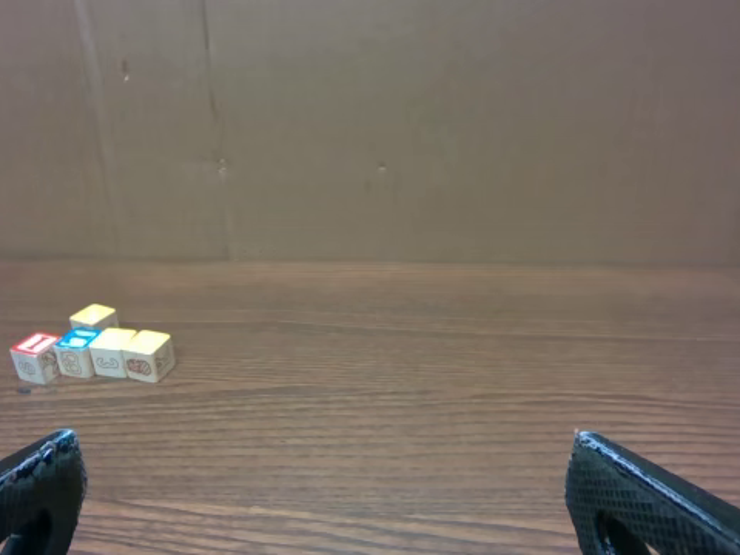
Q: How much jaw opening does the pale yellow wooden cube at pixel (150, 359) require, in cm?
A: 3.8
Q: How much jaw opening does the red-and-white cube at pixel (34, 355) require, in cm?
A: 3.6
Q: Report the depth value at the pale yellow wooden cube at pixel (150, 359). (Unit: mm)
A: 410
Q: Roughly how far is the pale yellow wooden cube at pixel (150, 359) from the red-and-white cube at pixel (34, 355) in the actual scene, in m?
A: 0.097
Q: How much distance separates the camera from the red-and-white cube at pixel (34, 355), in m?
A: 0.411
